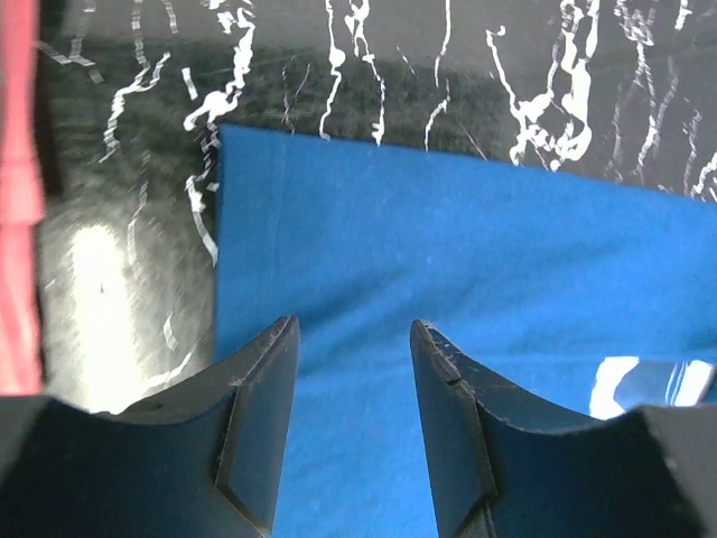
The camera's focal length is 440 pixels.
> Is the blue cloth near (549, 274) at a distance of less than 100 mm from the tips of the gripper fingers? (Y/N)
N
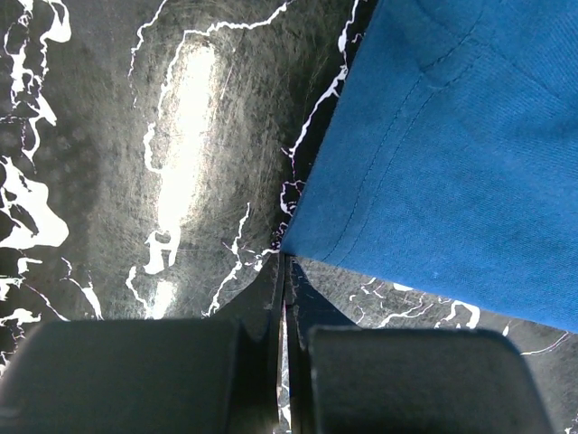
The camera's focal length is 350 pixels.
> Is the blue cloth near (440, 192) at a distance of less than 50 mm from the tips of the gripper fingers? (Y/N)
N
